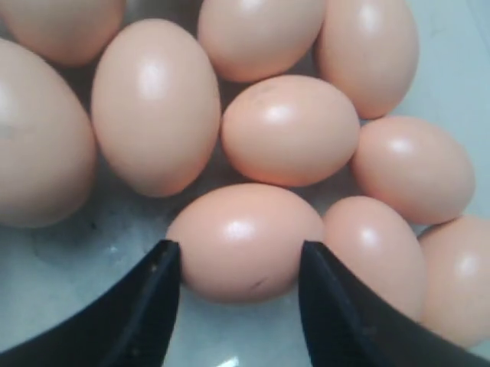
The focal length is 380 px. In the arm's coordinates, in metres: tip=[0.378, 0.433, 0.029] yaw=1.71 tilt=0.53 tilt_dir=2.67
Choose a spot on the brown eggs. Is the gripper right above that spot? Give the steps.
Brown eggs: at (245, 240)
Going straight down, the gripper lands at: (242, 267)
Gap right in the image ≈ -0.003 m
Gap up in the image ≈ 0.009 m
Image right, in the arm's axes = (cos(yaw), sin(yaw)) = (cos(1.71), sin(1.71)) = (-0.139, 0.990)
Image up, in the arm's axes = (-sin(yaw), cos(yaw)) = (-0.990, -0.139)
Move = gap right * image right + gap up * image up = -0.003 * (-0.139, 0.990) + 0.009 * (-0.990, -0.139) = (-0.008, -0.004) m
New position = tip + move = (0.378, 0.433) + (-0.008, -0.004) = (0.370, 0.429) m
Distance to move = sqrt((-0.008)^2 + (-0.004)^2) = 0.009 m
Lined up (within 0.02 m)? 0.009 < 0.02, so yes
